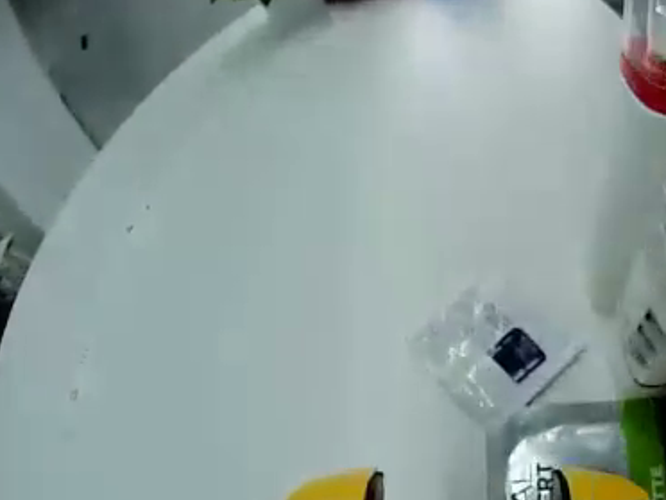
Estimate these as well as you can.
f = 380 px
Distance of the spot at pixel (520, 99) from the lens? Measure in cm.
28.1 cm

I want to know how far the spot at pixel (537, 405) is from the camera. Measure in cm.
13.8 cm

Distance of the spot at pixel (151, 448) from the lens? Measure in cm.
22.2 cm

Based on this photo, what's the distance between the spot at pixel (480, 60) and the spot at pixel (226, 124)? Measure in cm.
32.1 cm

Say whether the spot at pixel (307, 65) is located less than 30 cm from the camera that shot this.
No

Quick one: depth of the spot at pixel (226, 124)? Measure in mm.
480 mm

